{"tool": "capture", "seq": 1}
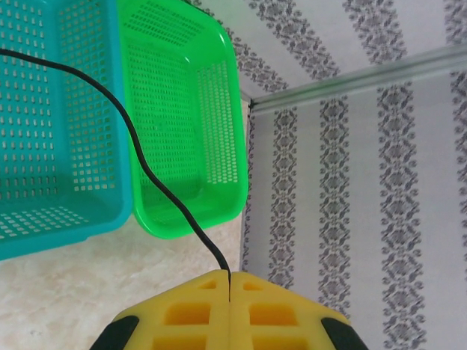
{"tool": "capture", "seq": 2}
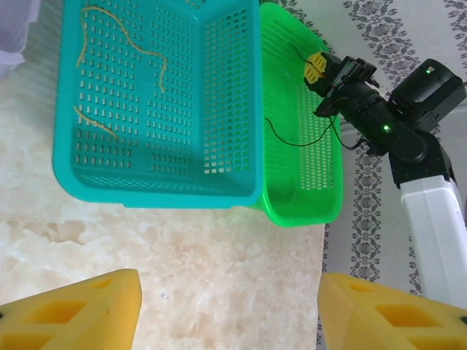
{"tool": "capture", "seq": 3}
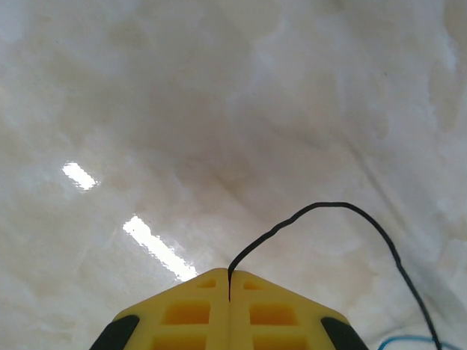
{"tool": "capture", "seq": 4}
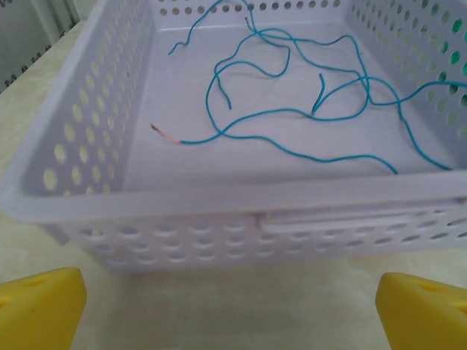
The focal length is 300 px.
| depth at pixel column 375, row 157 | 0.213 meters |
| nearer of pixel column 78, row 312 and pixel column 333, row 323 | pixel column 78, row 312 |
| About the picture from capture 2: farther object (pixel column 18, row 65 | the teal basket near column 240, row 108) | the teal basket near column 240, row 108 |
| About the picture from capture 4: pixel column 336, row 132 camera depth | 0.233 meters |
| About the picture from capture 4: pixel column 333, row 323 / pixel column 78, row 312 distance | 0.117 meters |
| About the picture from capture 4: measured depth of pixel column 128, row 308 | 0.151 meters |
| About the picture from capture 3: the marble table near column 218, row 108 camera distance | 0.119 meters |
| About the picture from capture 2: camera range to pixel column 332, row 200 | 0.603 meters |
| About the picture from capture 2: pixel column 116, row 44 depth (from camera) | 0.382 meters |
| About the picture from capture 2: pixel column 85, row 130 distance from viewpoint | 0.346 meters |
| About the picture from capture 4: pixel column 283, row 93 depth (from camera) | 0.269 meters |
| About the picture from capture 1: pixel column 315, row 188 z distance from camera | 0.724 meters |
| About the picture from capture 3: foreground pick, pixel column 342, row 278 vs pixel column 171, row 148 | pixel column 171, row 148 |
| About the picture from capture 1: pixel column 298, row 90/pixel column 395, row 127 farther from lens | pixel column 298, row 90 |
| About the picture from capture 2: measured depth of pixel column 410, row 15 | 0.533 meters |
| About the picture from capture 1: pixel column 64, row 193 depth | 0.398 meters |
